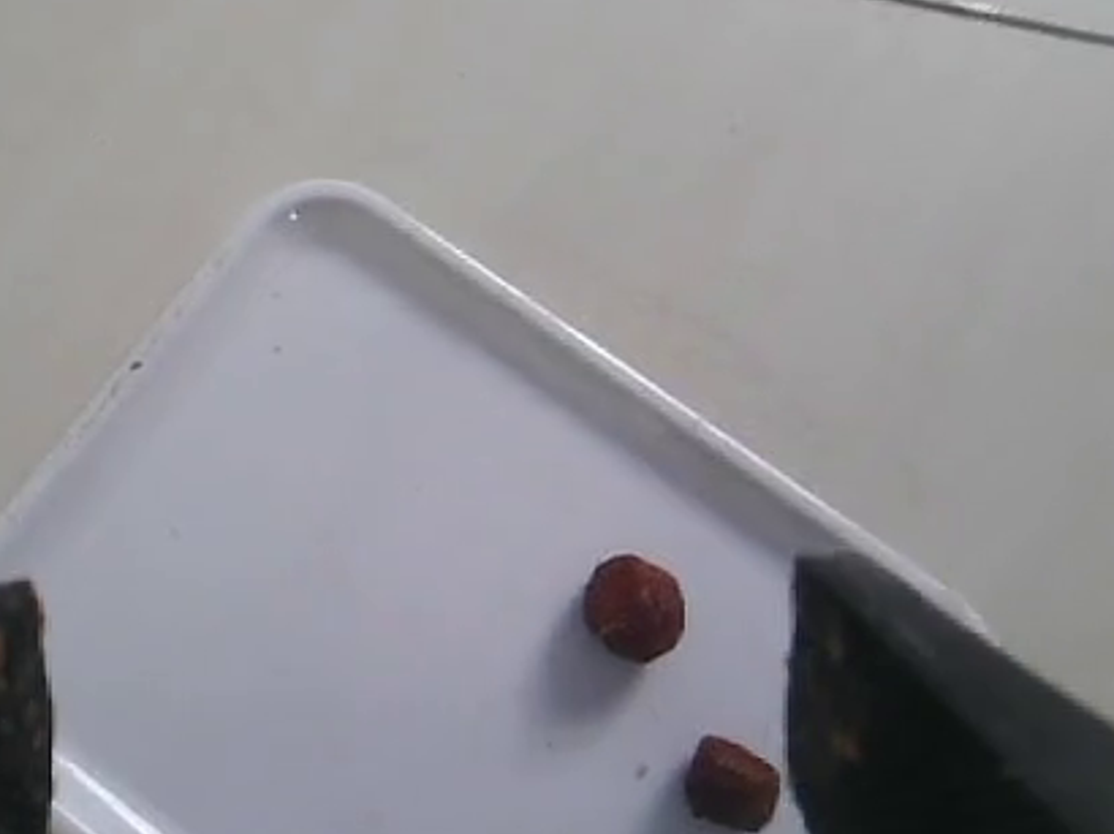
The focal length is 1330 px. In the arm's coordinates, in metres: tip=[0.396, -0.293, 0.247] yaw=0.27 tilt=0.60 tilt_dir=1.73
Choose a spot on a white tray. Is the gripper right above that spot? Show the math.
White tray: pixel (354, 751)
Spot straight below the gripper: (324, 641)
Offset right in the image ~ 0.008 m
Offset up in the image ~ -0.029 m
Image right, in the arm's axes = (cos(yaw), sin(yaw)) = (cos(0.27), sin(0.27)) = (0.964, 0.267)
Image up, in the arm's axes = (-sin(yaw), cos(yaw)) = (-0.267, 0.964)
Move = offset right * image right + offset up * image up = 0.008 * (0.964, 0.267) + (-0.029) * (-0.267, 0.964) = (0.015, -0.026) m
New position = tip + move = (0.396, -0.293) + (0.015, -0.026) = (0.411, -0.319) m
Distance to move = sqrt(0.015**2 + (-0.026)**2) = 0.030 m
Lined up (within 0.02 m)? 0.030 >= 0.02, so no
